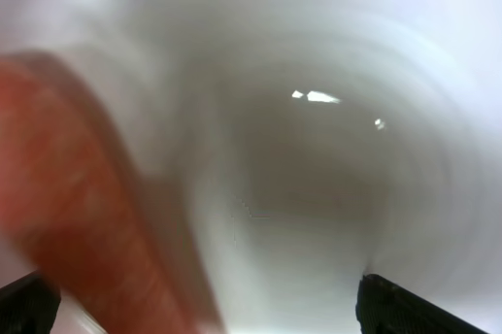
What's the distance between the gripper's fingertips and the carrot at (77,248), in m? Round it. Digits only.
0.04
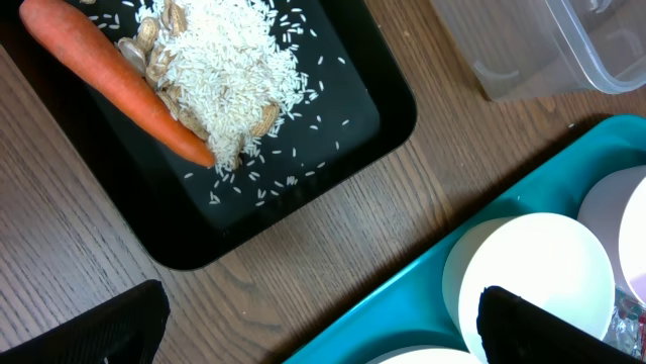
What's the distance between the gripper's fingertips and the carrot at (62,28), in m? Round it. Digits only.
0.21
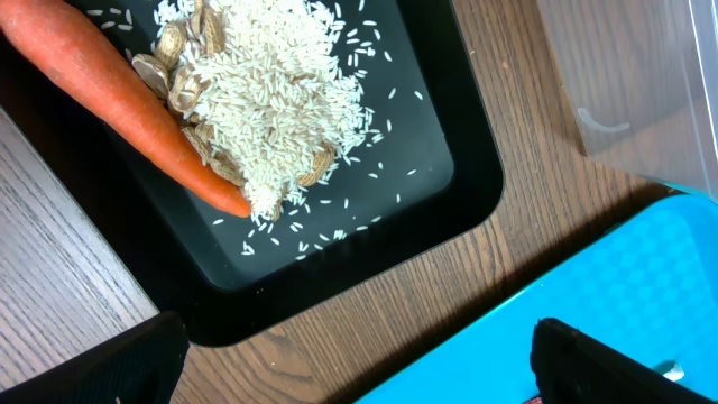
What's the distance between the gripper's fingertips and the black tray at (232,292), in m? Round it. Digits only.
0.15
